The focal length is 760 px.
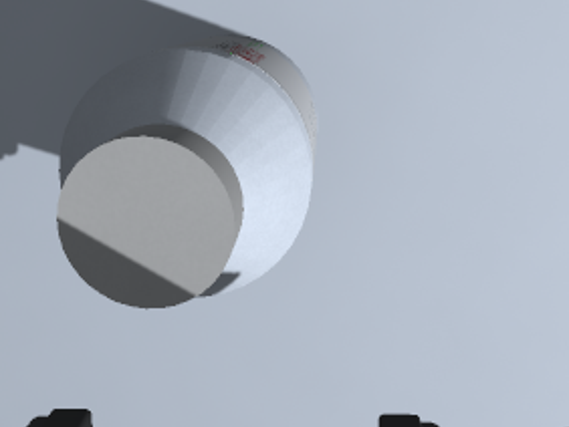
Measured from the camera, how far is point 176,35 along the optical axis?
0.754 ft

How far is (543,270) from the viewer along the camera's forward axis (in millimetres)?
243

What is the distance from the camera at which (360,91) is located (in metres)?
0.231

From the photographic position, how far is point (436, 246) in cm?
24.3

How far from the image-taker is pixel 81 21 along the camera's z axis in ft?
0.756

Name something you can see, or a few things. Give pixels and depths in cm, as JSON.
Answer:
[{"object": "bottle", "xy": [186, 172], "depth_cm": 12.4}]

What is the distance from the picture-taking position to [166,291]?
13.0 cm

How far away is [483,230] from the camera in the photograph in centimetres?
24.0
